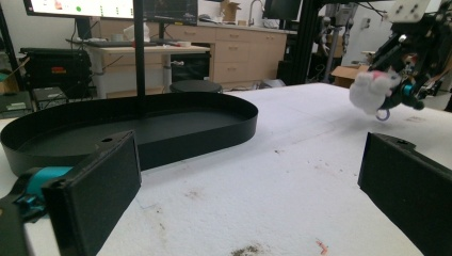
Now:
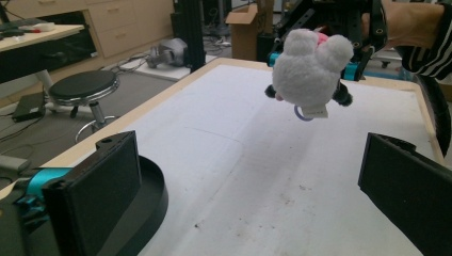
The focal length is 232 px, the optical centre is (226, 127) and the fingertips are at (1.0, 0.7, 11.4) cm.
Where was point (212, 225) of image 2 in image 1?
[291, 155]
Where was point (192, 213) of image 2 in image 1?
[274, 144]
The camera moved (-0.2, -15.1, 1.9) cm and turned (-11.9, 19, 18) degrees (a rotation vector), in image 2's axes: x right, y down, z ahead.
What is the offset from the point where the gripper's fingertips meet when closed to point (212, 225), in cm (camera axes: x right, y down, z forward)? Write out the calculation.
Match in image 1: (291, 155)
Lens distortion: small
With the camera's turn undone = (291, 155) rotated by (11.9, -19, -18) degrees = (211, 98)
Disparity in y = 98 - 225 = -127 px
Pixels from centre = 98 - 127 = -29 px
Depth = (focal length × move down - pixels from centre × move ahead) / disparity = (232 × (-15.1) - (-29) × 1.9) / (-127) = (-3503.2 - (-55.1)) / (-127) = -3448.1 / (-127) = 27.2 cm
Right of the camera = (x - centre x) × depth / focal length = (212 - 226) × 27.2 / 232 = -1.6 cm
Down from the camera = (y - centre y) × depth / focal length = (225 - 127) × 27.2 / 232 = 11.5 cm
From the fingertips = (right, down, depth) - fingertips = (-1.6, 11.5, 27.2) - (1.0, 0.7, 11.4) = (-2.6, 10.8, 15.8) cm
Between the fingers? no
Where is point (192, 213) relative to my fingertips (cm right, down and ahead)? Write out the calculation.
Match in image 1: (274, 144)
Lens distortion: small
With the camera's turn undone = (274, 144) rotated by (11.9, -19, -18) degrees = (193, 92)
Disparity in y = 92 - 213 = -121 px
Pixels from centre = 92 - 127 = -35 px
Depth = (focal length × move down - pixels from centre × move ahead) / disparity = (232 × (-15.1) - (-35) × 1.9) / (-121) = (-3503.2 - (-66.5)) / (-121) = -3436.7 / (-121) = 28.4 cm
Right of the camera = (x - centre x) × depth / focal length = (192 - 226) × 28.4 / 232 = -4.2 cm
Down from the camera = (y - centre y) × depth / focal length = (213 - 127) × 28.4 / 232 = 10.5 cm
From the fingertips = (right, down, depth) - fingertips = (-4.2, 10.5, 28.4) - (1.0, 0.7, 11.4) = (-5.2, 9.8, 17.0) cm
Between the fingers? no
